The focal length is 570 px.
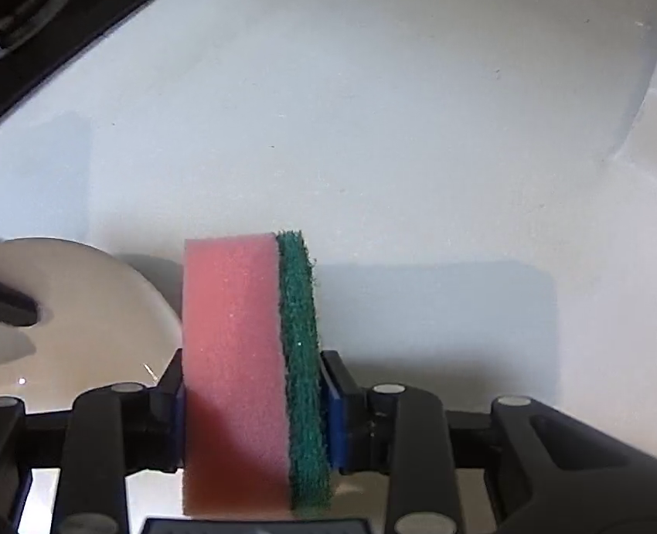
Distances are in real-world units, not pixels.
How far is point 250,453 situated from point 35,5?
42.4 centimetres

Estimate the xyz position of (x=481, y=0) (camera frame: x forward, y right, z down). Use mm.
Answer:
(367, 109, -180)

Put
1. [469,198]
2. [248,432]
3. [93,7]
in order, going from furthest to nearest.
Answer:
[93,7] → [469,198] → [248,432]

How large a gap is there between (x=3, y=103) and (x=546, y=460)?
392 mm

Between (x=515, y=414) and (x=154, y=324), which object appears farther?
(x=154, y=324)

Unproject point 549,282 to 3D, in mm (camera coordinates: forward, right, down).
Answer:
(261, 103, 8)

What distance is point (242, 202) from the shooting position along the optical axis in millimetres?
295

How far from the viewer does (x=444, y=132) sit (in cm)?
30.9

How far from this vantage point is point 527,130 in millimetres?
306

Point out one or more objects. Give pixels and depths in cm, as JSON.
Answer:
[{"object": "pink sponge", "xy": [232, 368], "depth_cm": 11.5}, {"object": "white counter", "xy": [390, 97], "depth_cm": 32.5}, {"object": "bowl", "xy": [73, 314], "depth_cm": 20.6}]

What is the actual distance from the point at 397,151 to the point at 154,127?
141 mm

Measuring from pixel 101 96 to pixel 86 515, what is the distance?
0.339 metres

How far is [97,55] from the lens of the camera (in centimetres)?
36.9

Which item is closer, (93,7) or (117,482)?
(117,482)

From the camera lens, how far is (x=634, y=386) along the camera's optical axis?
0.759 feet

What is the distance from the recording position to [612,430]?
22.3cm

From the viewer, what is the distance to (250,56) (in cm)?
35.3

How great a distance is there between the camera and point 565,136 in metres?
0.303
